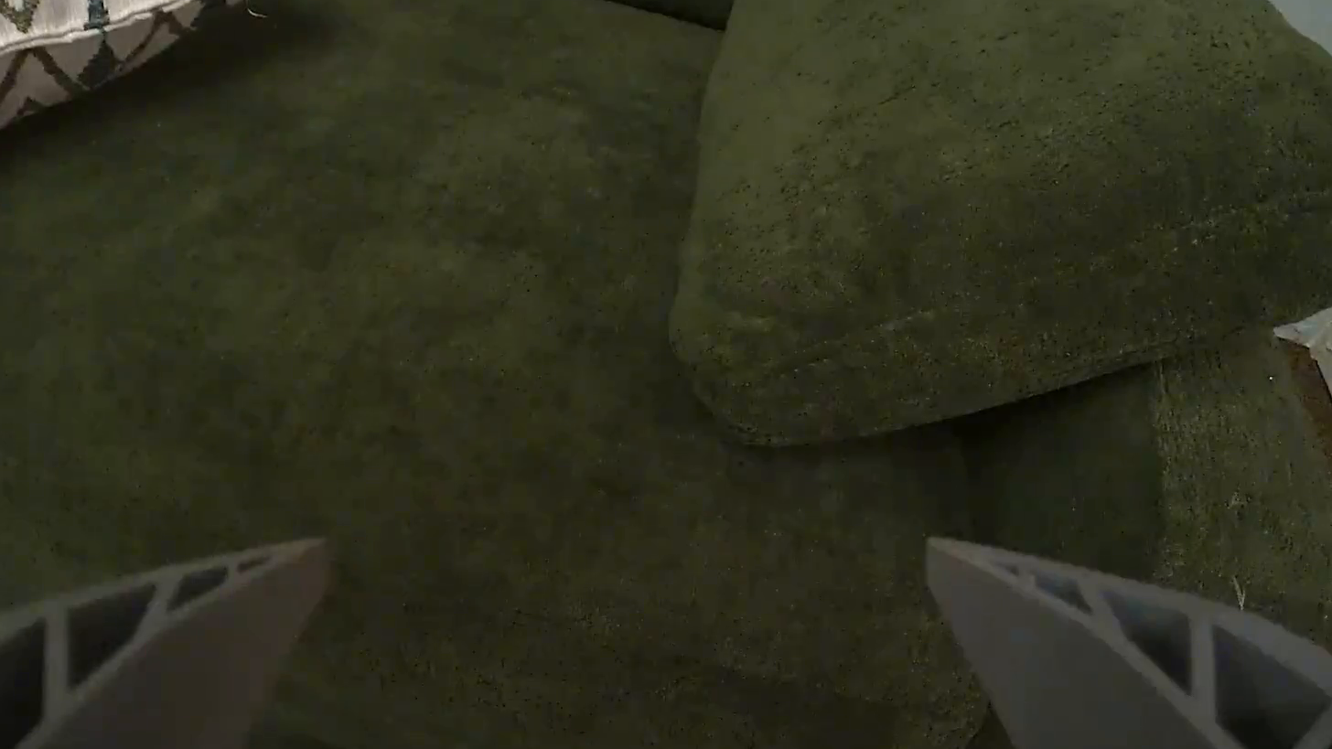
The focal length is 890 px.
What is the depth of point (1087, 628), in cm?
7.7
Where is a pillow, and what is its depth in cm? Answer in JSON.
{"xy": [1022, 154], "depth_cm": 31.5}
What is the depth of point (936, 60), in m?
0.37
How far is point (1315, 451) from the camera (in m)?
0.36
